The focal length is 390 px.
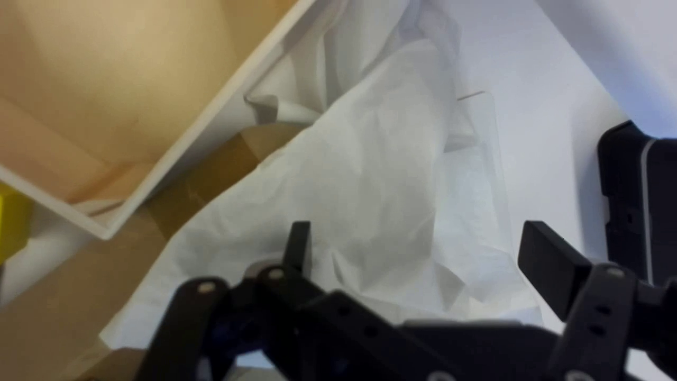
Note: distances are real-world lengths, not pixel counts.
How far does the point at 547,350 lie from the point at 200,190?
5.80 inches

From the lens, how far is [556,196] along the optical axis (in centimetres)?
29.0

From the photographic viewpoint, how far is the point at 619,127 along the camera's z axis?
0.285 m

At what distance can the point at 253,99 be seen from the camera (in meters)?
0.204

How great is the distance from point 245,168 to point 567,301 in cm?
13.7

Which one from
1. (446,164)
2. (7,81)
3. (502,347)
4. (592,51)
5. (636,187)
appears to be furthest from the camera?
(636,187)

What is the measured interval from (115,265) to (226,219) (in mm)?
57

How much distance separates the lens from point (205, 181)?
0.178 metres

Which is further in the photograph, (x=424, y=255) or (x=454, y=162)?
(x=454, y=162)

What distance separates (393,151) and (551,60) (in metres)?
0.151

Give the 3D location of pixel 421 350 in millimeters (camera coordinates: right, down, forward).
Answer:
(16, 31, 76)

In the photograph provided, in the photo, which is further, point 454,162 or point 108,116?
point 454,162

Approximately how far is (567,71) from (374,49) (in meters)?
0.156

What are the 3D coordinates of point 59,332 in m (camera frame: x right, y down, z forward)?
(-0.119, 0.060, 0.165)

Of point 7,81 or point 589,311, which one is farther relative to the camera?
point 7,81

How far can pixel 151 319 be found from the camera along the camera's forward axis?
0.151 meters

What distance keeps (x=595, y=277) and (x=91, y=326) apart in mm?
190

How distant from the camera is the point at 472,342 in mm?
90

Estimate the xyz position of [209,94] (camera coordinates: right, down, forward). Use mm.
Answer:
(-65, -48, 190)

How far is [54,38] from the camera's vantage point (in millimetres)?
167

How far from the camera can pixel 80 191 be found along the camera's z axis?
150 millimetres

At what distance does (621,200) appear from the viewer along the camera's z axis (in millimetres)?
287

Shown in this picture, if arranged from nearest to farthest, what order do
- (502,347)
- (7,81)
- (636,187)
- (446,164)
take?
(502,347), (7,81), (446,164), (636,187)
